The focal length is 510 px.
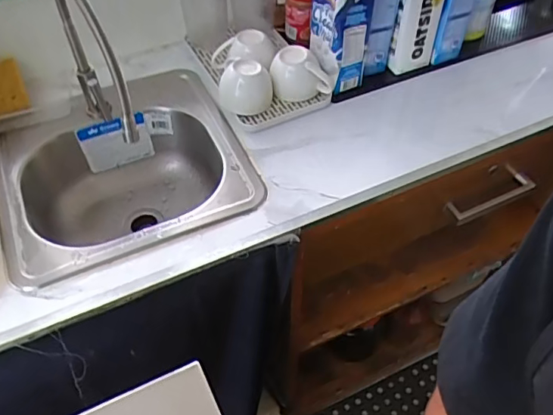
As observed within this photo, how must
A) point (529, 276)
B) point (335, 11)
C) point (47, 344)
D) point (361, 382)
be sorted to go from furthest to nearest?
point (361, 382), point (335, 11), point (47, 344), point (529, 276)

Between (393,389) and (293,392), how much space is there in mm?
279

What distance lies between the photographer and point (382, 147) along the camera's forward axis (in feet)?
3.090

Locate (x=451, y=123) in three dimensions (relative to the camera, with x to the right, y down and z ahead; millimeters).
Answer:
(345, -165, 997)

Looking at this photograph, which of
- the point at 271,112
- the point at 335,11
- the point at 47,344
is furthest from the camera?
the point at 271,112

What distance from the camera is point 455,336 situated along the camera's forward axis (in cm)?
34.8

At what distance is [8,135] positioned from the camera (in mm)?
819

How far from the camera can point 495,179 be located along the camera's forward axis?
88.5 centimetres

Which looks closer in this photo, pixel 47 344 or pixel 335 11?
pixel 47 344

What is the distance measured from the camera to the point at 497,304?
0.933 feet

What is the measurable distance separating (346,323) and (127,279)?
565 millimetres

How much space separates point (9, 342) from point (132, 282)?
0.156m

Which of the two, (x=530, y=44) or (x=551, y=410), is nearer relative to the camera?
(x=551, y=410)

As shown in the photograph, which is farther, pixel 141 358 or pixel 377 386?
pixel 377 386

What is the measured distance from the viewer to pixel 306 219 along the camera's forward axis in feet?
2.364

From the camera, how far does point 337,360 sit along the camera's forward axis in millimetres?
1293

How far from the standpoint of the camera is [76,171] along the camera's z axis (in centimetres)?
85.5

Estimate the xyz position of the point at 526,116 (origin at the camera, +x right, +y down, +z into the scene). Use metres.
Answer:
(0.570, -0.206, 1.148)

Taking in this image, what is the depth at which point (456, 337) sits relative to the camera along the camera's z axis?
344 millimetres

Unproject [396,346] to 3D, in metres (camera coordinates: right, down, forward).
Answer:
(0.325, 0.376, 1.356)

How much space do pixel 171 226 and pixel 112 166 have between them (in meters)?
0.266

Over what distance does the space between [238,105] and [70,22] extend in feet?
0.907

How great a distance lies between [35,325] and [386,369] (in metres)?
0.990
